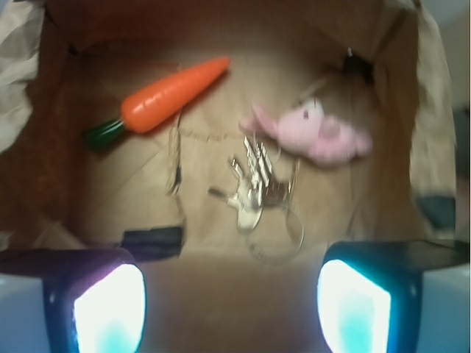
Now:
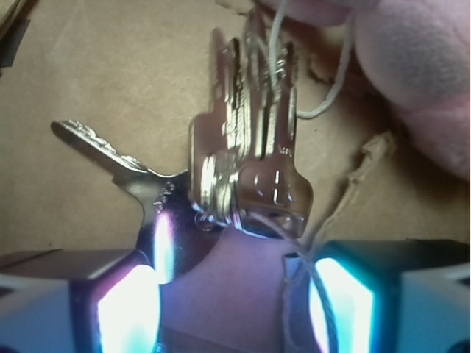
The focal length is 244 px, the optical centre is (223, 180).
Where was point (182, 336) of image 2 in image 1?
[261, 244]
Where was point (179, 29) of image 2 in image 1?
[225, 153]
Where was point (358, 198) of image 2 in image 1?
[300, 182]
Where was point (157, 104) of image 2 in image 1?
[228, 178]
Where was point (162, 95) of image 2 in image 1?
[228, 175]
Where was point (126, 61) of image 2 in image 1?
[215, 169]
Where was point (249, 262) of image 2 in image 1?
[272, 214]
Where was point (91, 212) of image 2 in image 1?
[222, 216]
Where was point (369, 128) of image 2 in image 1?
[296, 157]
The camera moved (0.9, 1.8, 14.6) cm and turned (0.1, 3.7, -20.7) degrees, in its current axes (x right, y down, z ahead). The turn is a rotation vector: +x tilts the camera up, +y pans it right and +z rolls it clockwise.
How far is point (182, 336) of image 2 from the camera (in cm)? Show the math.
Same point in image 1: (261, 244)
Lens distortion: too large to triangulate
Depth by eye ≈ 6.6 cm
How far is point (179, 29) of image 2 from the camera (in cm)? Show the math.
Same point in image 1: (225, 153)
Lens distortion: small
Without the rotation = (225, 153) rotated by (-0.1, -3.7, 20.7) degrees = (219, 153)
Shift in y = 153 − 29 = 124 px
Pixels from centre = 153 − 180 = -27 px
Depth = (focal length × move down − pixels from centre × move ahead) ÷ shift = (244 × 1.8 − (-27) × 14.6) ÷ 124 = (439.2 − (-394.2)) ÷ 124 = 833.4 ÷ 124 = 6.7 cm
